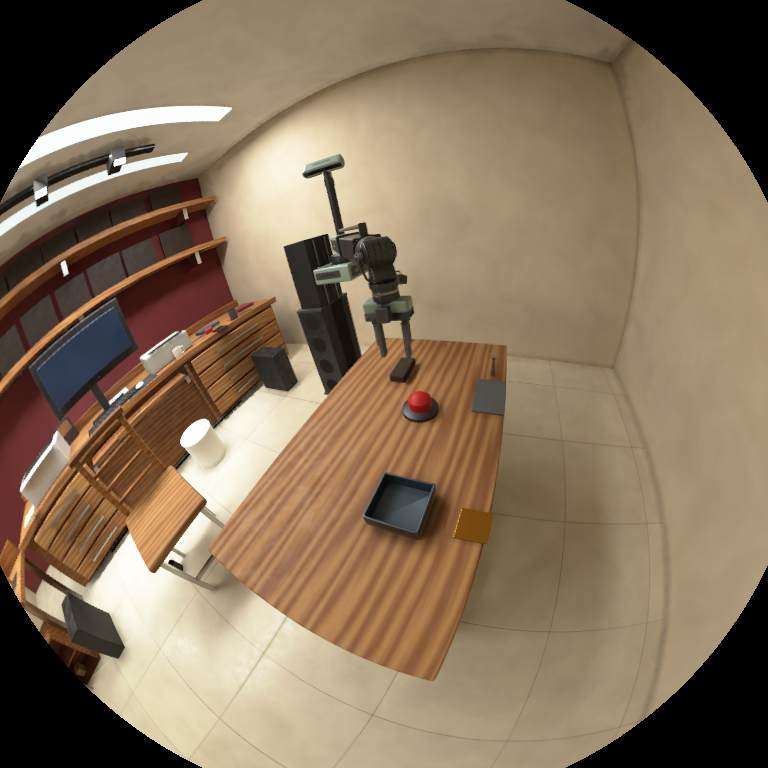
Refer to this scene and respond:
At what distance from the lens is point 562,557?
84.1 centimetres

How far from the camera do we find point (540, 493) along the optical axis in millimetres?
1170

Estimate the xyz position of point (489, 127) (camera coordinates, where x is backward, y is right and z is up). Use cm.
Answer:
(-111.5, 80.0, 194.5)

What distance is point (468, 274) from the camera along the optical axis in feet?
6.55

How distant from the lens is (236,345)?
7.711 ft

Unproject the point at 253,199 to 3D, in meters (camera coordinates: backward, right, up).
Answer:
(-2.212, -1.554, 2.197)

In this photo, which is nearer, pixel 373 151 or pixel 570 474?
pixel 570 474

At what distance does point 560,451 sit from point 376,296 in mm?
1543

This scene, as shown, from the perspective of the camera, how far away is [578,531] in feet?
3.00

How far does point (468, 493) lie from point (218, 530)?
5.469 ft

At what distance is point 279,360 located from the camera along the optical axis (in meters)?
2.29

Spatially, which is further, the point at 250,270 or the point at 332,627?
the point at 250,270

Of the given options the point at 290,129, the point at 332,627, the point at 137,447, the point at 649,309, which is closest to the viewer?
the point at 332,627

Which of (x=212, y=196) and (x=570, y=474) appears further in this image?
(x=212, y=196)

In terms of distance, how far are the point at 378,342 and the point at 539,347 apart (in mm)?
2091

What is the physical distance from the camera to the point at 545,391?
1810 mm

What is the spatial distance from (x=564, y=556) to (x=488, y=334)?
1944mm

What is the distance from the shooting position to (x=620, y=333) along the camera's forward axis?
1.61 metres

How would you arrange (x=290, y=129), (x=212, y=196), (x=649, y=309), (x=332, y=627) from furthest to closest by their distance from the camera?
(x=212, y=196) > (x=290, y=129) > (x=649, y=309) > (x=332, y=627)

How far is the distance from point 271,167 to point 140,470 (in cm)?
326.8

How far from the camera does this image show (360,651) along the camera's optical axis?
27.1cm

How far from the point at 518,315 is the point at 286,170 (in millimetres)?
2756

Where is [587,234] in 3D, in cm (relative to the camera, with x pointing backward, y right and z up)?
(-131.7, 160.4, 117.8)
